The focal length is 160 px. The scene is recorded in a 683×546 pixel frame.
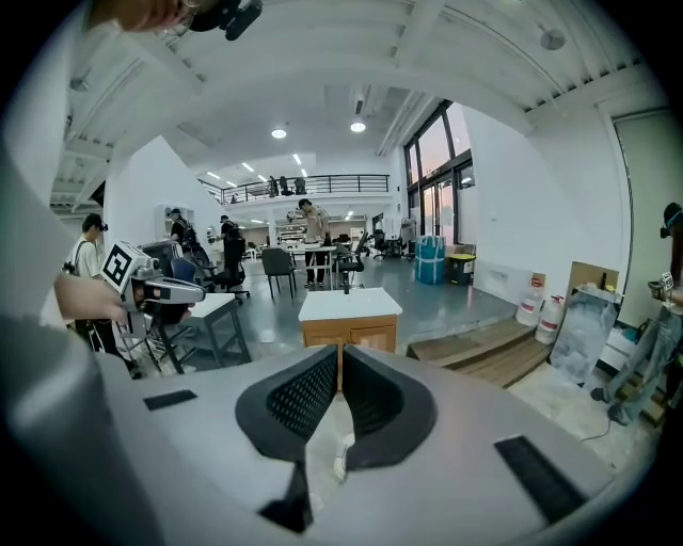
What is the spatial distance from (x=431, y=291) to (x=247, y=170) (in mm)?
8368

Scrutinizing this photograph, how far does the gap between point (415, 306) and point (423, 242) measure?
136.4 cm

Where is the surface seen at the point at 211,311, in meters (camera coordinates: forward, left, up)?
(0.955, 0.932, -0.294)

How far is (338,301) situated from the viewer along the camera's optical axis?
1.111 meters

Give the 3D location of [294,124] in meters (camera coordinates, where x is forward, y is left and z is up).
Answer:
(4.576, 1.771, 5.331)

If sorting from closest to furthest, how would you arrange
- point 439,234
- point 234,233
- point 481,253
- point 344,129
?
point 234,233 → point 481,253 → point 439,234 → point 344,129

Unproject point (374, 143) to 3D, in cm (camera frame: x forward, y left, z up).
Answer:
(581.3, -132.9, 542.8)

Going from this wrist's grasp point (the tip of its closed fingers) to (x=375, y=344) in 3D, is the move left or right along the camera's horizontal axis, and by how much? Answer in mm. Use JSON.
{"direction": "right", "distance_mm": 209}

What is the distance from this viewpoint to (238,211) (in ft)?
20.059

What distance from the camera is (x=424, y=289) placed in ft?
8.521

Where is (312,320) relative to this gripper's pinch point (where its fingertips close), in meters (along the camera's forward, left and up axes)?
(0.782, 0.166, -0.229)

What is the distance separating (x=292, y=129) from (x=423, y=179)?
502.1 cm

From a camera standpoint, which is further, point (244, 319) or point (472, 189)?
point (472, 189)

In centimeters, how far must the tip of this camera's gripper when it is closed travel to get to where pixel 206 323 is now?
125.2

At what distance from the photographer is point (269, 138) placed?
4946mm

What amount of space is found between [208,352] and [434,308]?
2.663m

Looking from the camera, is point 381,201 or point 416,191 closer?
point 416,191

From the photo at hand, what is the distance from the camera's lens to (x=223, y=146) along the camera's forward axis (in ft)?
15.432

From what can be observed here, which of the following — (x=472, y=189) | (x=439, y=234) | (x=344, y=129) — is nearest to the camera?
(x=472, y=189)

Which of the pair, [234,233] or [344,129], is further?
[344,129]

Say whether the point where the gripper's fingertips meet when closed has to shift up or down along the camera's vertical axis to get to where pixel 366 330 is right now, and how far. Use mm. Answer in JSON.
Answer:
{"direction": "down", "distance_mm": 299}

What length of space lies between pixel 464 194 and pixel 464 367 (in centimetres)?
360.1

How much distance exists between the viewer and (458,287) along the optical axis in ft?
8.318

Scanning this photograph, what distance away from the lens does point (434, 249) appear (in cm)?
265.5

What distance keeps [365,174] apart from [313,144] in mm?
2498

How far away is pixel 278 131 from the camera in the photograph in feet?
15.132

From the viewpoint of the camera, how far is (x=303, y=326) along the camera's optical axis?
0.892 m
